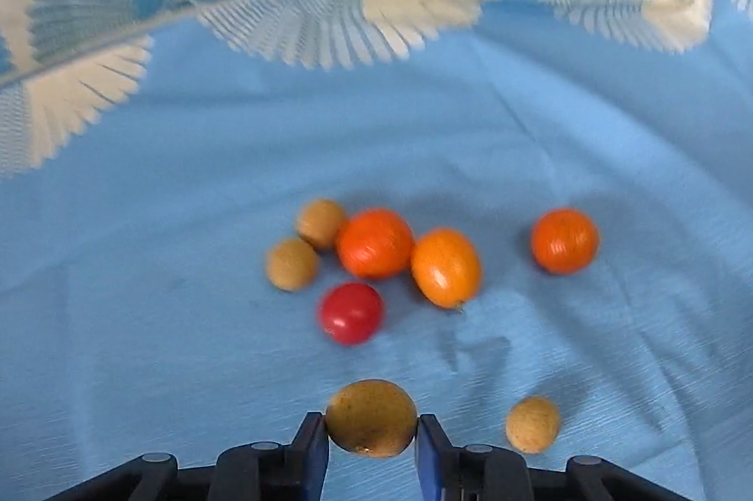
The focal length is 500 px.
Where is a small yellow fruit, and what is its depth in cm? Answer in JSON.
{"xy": [371, 418], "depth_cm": 13.7}
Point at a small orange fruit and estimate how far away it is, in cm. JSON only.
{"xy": [445, 264], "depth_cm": 23.8}
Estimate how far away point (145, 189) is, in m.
0.29
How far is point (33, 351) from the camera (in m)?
0.24
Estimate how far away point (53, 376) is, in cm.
23.2
